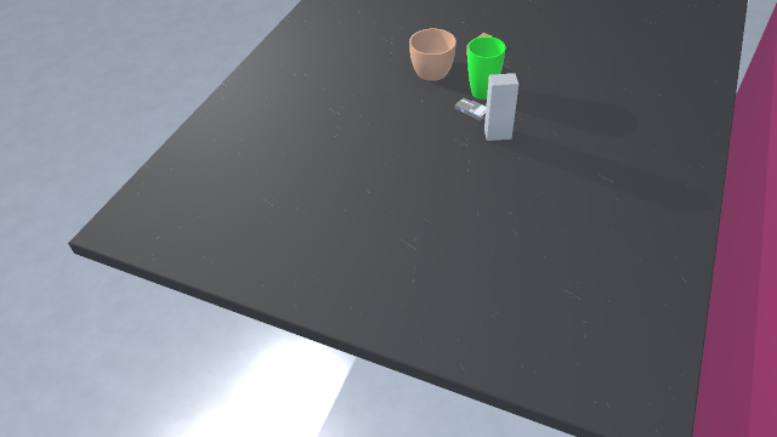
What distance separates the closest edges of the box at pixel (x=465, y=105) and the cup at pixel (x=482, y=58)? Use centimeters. 2
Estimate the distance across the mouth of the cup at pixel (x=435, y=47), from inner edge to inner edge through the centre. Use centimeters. 8
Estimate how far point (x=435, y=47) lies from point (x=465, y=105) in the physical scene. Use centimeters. 17
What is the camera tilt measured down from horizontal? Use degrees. 48
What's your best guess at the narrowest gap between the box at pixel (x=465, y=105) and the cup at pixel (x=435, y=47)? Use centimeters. 7
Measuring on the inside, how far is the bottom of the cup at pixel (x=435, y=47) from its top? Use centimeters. 6
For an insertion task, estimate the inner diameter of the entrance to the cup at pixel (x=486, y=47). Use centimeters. 6
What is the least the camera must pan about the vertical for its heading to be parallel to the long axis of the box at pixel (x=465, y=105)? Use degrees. 46
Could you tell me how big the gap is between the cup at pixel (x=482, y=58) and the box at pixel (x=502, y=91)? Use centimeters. 8
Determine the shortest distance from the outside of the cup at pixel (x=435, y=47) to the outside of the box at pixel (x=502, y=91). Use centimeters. 16
